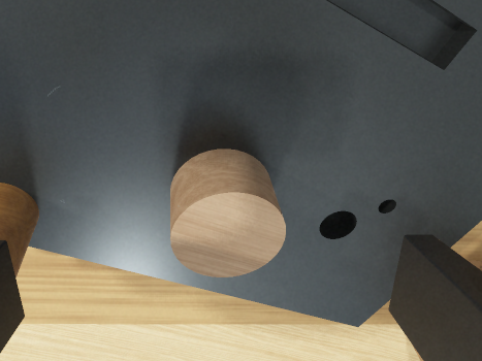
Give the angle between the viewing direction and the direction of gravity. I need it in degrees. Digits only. 36
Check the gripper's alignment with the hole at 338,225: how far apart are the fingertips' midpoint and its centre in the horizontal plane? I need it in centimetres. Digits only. 7.6
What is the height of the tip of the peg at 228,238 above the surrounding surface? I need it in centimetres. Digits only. 2.7
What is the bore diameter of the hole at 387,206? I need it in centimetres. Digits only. 0.8
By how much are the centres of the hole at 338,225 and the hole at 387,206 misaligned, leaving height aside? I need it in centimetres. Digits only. 2.3
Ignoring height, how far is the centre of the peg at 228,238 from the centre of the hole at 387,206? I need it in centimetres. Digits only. 7.5
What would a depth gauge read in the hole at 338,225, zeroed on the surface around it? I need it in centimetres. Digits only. 1.0
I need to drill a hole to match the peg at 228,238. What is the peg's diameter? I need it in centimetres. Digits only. 4.2
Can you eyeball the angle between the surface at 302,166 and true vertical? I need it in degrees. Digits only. 90
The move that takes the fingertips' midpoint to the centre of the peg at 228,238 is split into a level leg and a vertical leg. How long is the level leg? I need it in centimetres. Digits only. 2.1
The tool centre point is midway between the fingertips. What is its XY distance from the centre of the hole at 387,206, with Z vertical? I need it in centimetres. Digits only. 9.0
